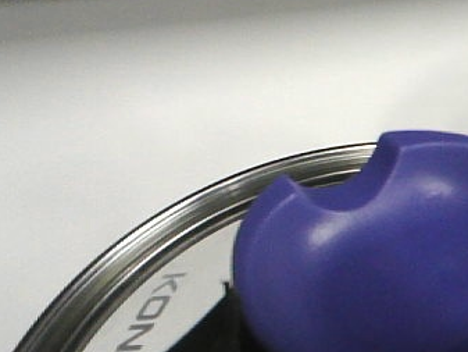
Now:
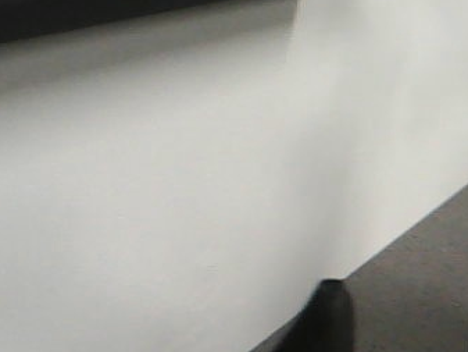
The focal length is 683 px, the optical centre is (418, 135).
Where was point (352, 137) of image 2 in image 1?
out of view
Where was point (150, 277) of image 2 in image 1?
hidden
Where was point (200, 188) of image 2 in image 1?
hidden
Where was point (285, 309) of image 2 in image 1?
out of view
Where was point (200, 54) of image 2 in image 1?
[445, 2]
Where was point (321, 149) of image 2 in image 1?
out of view
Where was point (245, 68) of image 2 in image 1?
out of view
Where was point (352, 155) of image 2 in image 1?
out of view
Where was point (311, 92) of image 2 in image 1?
out of view
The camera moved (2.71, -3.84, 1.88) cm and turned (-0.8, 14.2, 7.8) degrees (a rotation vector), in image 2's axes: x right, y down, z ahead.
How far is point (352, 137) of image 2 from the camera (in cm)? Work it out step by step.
Match in image 1: out of view, so can't triangulate
Depth ≈ 57.4 cm
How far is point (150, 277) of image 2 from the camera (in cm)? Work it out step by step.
Match in image 1: hidden, so can't triangulate
Depth ≈ 42.7 cm
